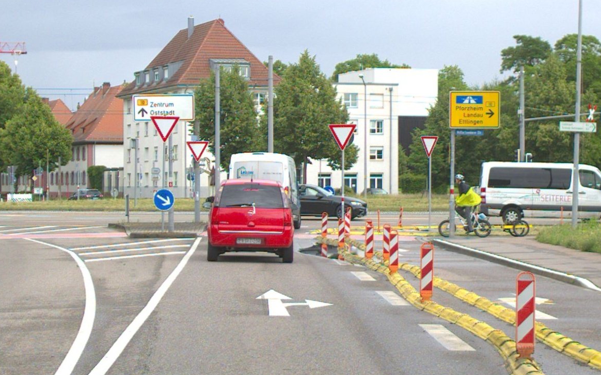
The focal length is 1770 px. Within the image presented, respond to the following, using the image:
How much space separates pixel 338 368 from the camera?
14385 millimetres

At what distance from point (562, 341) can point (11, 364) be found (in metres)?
5.30

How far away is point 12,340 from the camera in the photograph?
55.7 feet

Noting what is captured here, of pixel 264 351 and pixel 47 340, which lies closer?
pixel 264 351

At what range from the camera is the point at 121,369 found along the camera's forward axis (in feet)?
46.4

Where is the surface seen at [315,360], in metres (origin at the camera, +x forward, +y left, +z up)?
(14.99, -0.13, -1.46)

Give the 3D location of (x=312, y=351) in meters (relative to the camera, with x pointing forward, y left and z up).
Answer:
(15.78, -0.10, -1.45)

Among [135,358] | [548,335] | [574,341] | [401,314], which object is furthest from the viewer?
[401,314]

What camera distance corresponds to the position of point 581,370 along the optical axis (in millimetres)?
14567

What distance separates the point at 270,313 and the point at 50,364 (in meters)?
5.87

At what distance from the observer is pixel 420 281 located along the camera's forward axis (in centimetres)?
2598

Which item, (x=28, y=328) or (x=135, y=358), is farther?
(x=28, y=328)

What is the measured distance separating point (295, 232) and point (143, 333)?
1644 centimetres

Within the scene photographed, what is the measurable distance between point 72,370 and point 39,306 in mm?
7628

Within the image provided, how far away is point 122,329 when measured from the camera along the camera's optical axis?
18.1 meters

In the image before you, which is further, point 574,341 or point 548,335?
point 548,335

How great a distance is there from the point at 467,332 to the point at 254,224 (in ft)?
52.1

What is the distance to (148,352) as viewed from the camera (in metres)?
15.5

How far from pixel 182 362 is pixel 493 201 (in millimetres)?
40015

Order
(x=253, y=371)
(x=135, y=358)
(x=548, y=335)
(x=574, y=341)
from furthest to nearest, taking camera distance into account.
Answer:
(x=548, y=335) > (x=574, y=341) > (x=135, y=358) > (x=253, y=371)

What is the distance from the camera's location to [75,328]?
18150mm

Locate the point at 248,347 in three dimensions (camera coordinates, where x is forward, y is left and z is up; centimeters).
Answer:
(1594, 47, -144)

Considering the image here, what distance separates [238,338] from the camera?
55.0 feet
